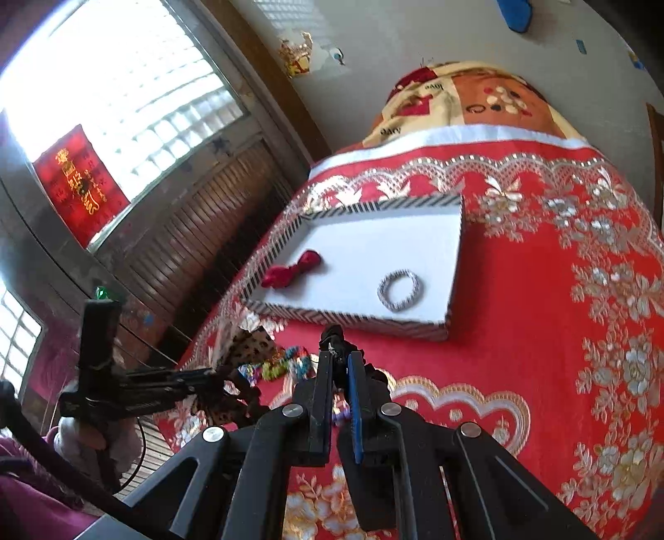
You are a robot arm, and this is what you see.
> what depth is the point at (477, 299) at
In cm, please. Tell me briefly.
25.5 centimeters.
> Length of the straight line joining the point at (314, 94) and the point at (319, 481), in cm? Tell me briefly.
About 105.4 centimeters apart.
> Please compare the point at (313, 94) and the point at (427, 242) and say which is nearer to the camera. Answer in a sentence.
It looks like the point at (427, 242) is nearer.
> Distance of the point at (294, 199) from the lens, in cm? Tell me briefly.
Close to 65.5 centimeters.
